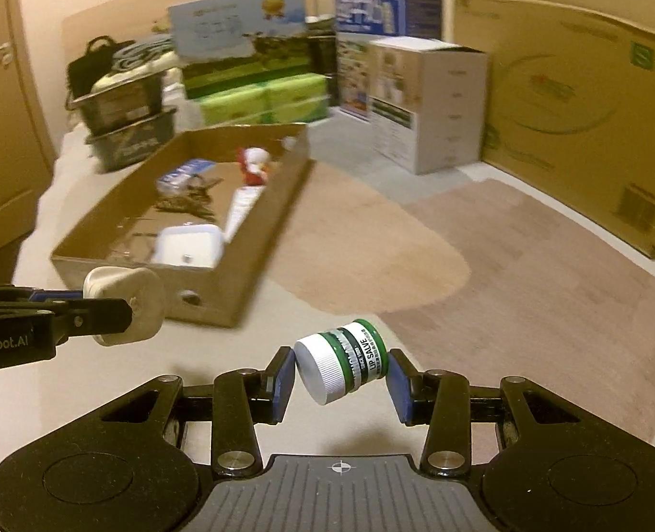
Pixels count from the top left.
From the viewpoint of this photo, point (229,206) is 17.6 in away.
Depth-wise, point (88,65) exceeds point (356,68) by 19.0 in.
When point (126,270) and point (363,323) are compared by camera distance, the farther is point (126,270).
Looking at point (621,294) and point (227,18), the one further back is point (227,18).
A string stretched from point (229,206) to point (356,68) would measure 15.9 in.
